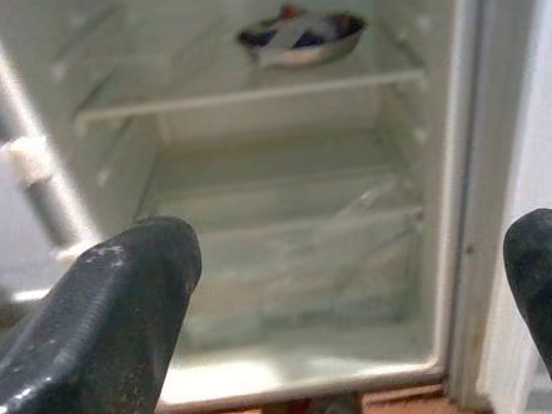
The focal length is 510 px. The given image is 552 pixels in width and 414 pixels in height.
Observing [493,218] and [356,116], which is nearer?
[493,218]

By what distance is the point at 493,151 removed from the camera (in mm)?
451

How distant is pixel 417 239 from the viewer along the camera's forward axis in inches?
26.74

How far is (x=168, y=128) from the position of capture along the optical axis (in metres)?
0.856

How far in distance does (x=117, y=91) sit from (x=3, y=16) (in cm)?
14.3

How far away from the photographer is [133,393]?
0.239 feet

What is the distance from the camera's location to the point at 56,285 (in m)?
0.072

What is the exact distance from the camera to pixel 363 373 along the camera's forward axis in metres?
0.724

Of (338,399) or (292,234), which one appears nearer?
(292,234)

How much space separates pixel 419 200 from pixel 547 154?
27.6cm

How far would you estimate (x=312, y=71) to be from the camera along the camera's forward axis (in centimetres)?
58.3

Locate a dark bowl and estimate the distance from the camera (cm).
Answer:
(299, 36), 60.3 cm

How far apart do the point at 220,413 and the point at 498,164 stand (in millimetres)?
546

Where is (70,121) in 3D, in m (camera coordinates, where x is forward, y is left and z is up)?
(0.563, 0.218, 0.091)

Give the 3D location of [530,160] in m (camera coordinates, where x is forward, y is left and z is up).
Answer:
(0.403, -0.211, 0.039)

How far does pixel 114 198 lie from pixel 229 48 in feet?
0.765

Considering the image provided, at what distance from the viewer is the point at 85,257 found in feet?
0.253

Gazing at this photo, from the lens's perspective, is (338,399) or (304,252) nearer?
(304,252)
